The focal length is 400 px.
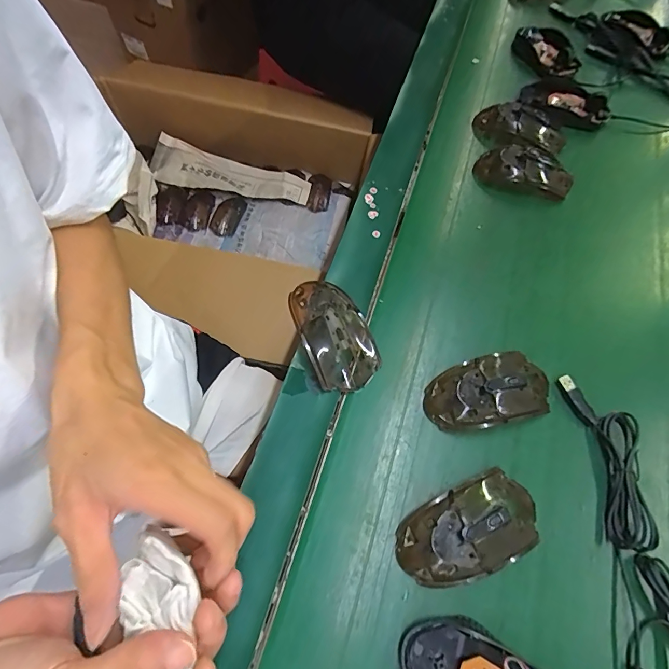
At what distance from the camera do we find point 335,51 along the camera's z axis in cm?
109.2

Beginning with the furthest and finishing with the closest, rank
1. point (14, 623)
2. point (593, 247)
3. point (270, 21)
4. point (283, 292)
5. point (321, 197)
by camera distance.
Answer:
point (270, 21)
point (321, 197)
point (283, 292)
point (593, 247)
point (14, 623)

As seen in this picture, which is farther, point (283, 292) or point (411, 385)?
point (283, 292)

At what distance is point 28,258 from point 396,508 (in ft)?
1.030

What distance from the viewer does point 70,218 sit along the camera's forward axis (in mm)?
325

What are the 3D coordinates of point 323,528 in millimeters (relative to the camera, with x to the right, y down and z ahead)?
(-9, 148, 303)

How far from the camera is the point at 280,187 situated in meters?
0.903

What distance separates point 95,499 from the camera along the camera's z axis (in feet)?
0.701

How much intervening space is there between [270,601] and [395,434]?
0.152 m

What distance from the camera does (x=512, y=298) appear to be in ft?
1.324

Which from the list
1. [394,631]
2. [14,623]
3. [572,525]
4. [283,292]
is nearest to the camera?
[14,623]

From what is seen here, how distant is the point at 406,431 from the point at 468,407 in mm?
54

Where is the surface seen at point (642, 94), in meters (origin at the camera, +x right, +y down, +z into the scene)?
(0.420, -0.327, 0.542)

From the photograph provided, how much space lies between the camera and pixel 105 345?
27.9cm

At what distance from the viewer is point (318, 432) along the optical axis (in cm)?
33.4

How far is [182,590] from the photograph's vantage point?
0.227 metres

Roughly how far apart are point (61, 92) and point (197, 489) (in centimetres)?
28.1

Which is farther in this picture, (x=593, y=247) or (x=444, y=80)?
(x=444, y=80)

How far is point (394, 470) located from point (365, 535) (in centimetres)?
5.3

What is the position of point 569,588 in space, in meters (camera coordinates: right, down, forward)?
(0.176, 0.191, 0.298)

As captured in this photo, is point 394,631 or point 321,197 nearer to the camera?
point 394,631

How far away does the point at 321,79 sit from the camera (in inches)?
46.41

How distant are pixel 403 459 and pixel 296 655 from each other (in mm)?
153
